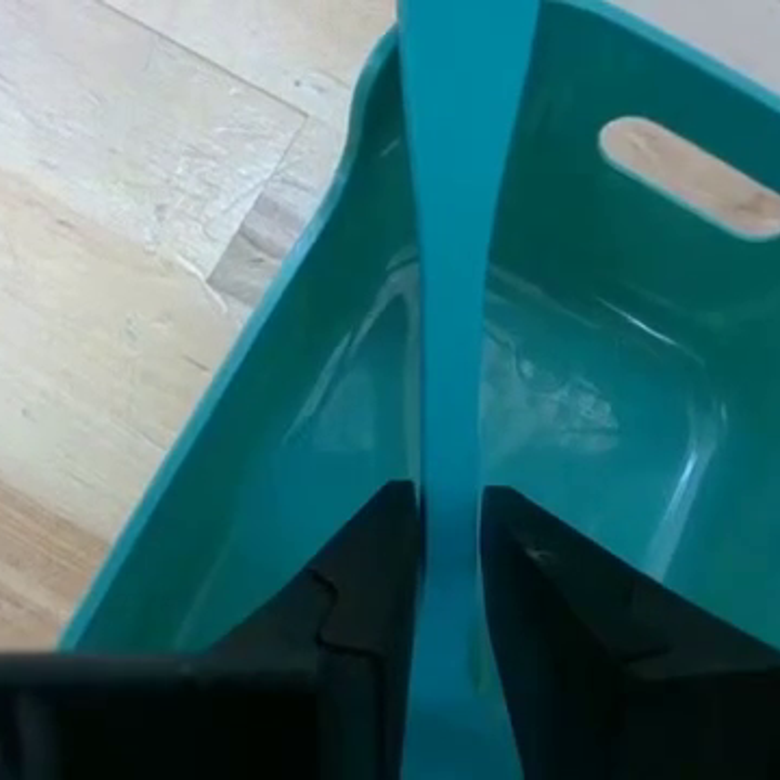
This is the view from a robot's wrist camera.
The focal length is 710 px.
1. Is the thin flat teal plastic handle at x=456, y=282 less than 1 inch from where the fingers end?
No
